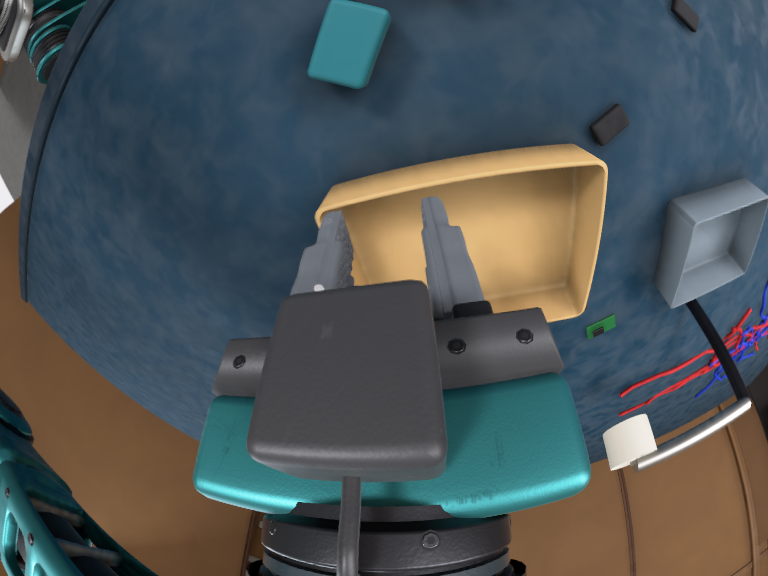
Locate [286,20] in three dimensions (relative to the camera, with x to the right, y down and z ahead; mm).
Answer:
(-71, -196, 140)

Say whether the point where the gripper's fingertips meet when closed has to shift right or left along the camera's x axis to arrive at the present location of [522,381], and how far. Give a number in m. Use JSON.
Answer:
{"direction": "right", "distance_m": 0.031}

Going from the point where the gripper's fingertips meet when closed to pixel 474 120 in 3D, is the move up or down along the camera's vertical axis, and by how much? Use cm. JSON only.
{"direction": "up", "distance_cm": 9.4}

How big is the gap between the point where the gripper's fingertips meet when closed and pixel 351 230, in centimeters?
11.1

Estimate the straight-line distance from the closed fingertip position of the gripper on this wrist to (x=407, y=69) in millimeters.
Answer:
125

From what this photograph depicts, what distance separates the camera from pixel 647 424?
199 millimetres

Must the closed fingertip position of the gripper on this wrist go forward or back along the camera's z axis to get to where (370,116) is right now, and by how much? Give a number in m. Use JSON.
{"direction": "forward", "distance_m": 0.040}

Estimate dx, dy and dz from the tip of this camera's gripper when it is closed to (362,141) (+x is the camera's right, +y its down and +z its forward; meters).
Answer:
(-0.018, -0.081, 0.054)

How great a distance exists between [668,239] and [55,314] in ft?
4.568

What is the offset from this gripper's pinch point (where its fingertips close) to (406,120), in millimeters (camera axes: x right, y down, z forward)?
(16, -93, 40)

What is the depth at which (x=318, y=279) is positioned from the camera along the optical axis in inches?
4.37

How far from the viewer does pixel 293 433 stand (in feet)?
0.125

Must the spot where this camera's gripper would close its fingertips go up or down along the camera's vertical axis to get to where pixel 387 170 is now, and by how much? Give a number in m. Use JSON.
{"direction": "up", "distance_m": 0.062}

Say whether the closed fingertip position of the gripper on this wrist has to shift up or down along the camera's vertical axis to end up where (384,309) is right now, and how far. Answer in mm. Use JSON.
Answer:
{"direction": "down", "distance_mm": 38}

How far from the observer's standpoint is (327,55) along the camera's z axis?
0.141m

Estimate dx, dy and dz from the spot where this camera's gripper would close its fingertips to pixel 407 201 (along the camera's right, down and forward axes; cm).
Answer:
(1.9, -3.9, 8.3)

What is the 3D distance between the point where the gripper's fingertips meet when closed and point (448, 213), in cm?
10.7

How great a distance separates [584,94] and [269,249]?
12.95 inches

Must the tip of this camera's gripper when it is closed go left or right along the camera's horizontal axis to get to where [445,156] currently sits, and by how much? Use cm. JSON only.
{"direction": "right", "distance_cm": 4.8}

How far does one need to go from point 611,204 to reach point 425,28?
229 mm
